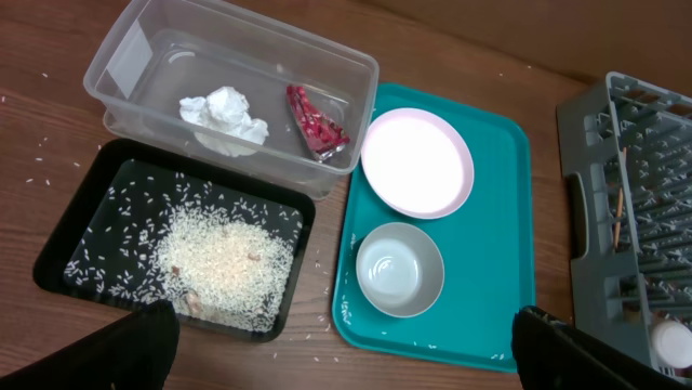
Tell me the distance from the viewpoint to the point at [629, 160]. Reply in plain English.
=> About 66.4 cm from the camera.
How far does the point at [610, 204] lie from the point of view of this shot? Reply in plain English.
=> About 53.9 cm.
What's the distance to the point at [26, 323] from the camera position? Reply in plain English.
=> I'd say 37.1 cm.
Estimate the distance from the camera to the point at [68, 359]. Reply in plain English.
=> Close to 6.2 cm.
